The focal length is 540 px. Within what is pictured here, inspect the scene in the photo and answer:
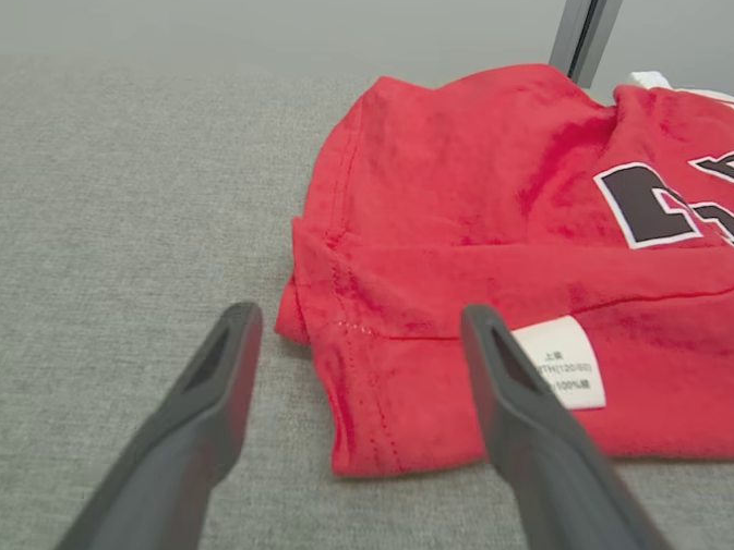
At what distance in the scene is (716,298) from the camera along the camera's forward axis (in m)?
0.164

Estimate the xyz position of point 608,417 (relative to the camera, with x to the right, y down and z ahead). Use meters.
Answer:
(0.069, 0.041, 0.151)

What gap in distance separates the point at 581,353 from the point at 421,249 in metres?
0.065

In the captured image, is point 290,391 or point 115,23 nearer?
point 290,391

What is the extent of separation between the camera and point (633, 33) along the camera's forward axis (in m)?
0.653

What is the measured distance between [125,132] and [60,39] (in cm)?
53.6

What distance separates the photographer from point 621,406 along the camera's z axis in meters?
0.153

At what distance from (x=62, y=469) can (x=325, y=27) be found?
63.3 cm

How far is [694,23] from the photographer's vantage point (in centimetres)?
63.8

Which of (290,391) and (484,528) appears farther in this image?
(290,391)

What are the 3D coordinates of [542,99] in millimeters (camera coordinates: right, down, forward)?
(86, -87, 262)

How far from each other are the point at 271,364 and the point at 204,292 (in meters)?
0.041

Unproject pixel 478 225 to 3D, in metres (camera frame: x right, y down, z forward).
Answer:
(0.045, -0.020, 0.216)

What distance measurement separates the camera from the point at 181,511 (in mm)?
69

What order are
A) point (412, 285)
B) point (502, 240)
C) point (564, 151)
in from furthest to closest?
point (564, 151)
point (502, 240)
point (412, 285)

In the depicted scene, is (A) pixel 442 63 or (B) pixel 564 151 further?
(A) pixel 442 63

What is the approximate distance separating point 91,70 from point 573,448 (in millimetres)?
400

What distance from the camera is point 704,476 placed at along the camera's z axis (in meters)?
0.151

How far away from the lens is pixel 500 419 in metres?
0.082

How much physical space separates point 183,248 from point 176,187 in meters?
0.045

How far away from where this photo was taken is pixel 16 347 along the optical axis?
16.9 centimetres

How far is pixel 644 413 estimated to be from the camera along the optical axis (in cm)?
15.4

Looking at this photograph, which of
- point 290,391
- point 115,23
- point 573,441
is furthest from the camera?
point 115,23
